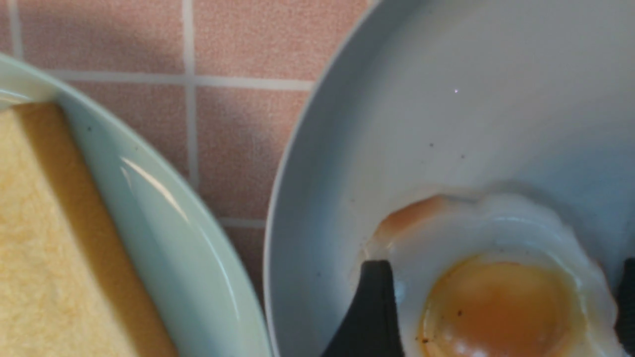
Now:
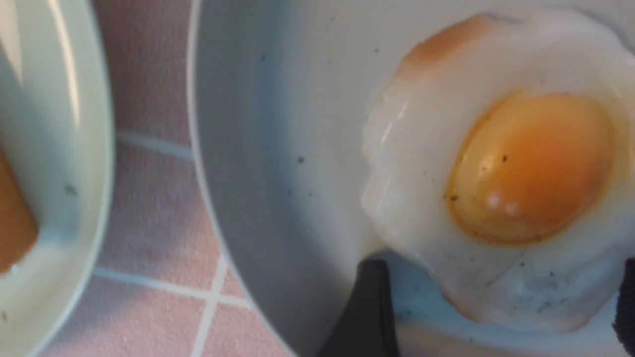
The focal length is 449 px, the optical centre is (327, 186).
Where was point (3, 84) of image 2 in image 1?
[174, 331]
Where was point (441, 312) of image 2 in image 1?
out of view
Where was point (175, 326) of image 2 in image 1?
out of view
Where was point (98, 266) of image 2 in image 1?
out of view
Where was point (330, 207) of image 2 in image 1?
out of view
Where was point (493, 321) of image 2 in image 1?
out of view
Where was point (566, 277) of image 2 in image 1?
out of view
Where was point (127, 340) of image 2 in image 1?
out of view
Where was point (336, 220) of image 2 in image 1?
out of view
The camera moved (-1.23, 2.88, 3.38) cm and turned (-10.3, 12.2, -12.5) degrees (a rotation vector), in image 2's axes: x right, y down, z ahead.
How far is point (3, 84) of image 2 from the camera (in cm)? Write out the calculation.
Same point in image 1: (174, 331)
Lens distortion: small
With the camera's turn undone = (174, 331) rotated by (10.3, -12.2, 12.5) degrees = (44, 208)
Shift in y = 208 - 84 = 124 px
Pixels from centre = 208 - 186 = 22 px
Depth = (focal length × move down - pixels from centre × move ahead) / shift = (449 × 2.88 - 22 × 3.38) / 124 = (1293.12 - 74.36) / 124 = 1218.76 / 124 = 9.8 cm
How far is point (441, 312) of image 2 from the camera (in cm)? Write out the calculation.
Same point in image 1: out of view, so can't triangulate
Estimated depth ≈ 12.4 cm
